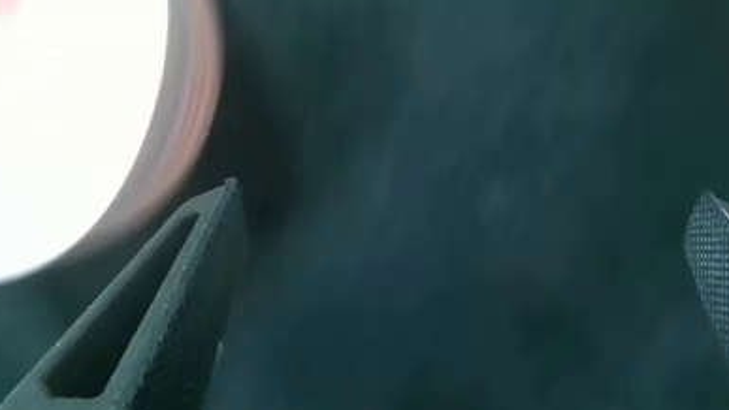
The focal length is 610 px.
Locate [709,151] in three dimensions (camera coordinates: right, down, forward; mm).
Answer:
(115, -18, 194)

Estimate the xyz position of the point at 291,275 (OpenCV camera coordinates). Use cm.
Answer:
(-2.9, 2.8, 24.6)

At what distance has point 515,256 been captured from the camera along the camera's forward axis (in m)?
0.216

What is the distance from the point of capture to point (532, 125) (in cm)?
21.5

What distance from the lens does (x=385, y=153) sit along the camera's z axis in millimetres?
234

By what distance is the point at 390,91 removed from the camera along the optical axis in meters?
0.234

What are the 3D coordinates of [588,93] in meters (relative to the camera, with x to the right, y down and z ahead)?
(0.078, -0.039, 0.208)

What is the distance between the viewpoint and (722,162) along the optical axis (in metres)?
0.193

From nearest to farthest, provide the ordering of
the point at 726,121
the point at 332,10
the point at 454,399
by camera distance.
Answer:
1. the point at 726,121
2. the point at 454,399
3. the point at 332,10

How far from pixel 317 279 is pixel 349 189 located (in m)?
0.038

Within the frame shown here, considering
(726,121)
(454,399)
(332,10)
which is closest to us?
(726,121)

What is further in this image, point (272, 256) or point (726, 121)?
point (272, 256)

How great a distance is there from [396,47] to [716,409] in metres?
0.170

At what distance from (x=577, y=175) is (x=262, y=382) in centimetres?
14.8

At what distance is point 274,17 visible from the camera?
252mm

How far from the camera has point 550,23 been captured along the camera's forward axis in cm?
21.4

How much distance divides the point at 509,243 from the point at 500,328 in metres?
0.031

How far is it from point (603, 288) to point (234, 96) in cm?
16.2

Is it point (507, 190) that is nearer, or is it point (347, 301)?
point (507, 190)

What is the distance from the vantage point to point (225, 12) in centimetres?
26.0

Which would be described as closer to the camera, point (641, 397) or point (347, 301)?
point (641, 397)

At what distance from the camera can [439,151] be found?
0.226 m

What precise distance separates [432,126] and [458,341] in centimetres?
8.0
